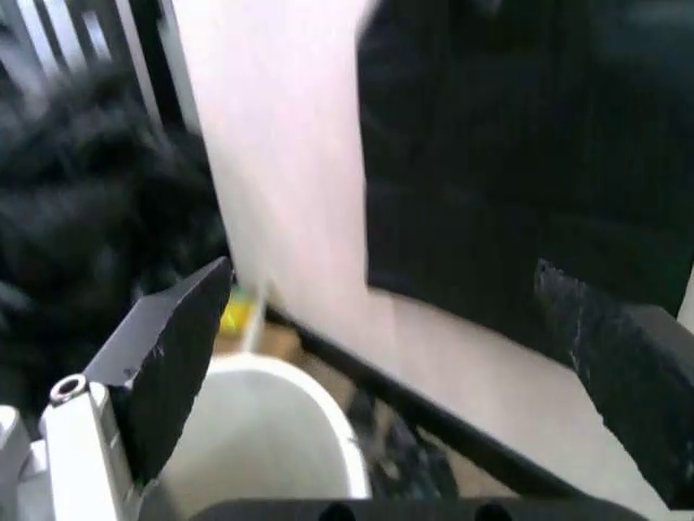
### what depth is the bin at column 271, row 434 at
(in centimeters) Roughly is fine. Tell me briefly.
The camera sees the bin at column 271, row 434 at a depth of 35 centimeters.

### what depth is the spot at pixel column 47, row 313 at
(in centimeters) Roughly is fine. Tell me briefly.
The camera sees the spot at pixel column 47, row 313 at a depth of 61 centimeters.

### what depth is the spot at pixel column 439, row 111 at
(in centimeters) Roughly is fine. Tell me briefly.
The camera sees the spot at pixel column 439, row 111 at a depth of 35 centimeters.

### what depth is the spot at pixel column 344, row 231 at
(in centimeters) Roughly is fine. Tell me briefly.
The camera sees the spot at pixel column 344, row 231 at a depth of 55 centimeters.

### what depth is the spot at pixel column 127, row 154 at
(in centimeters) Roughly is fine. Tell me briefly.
The camera sees the spot at pixel column 127, row 154 at a depth of 69 centimeters.

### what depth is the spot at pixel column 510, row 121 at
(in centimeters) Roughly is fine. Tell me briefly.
The camera sees the spot at pixel column 510, row 121 at a depth of 31 centimeters.

